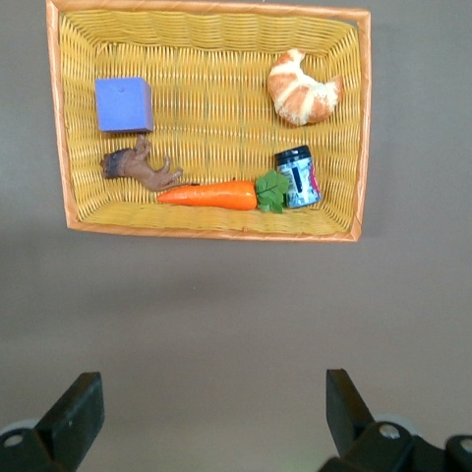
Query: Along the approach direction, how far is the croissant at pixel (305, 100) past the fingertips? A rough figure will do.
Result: Approximately 14 inches.
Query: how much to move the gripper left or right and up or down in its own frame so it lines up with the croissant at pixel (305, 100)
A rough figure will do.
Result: 4 inches to the right; 8 inches up.
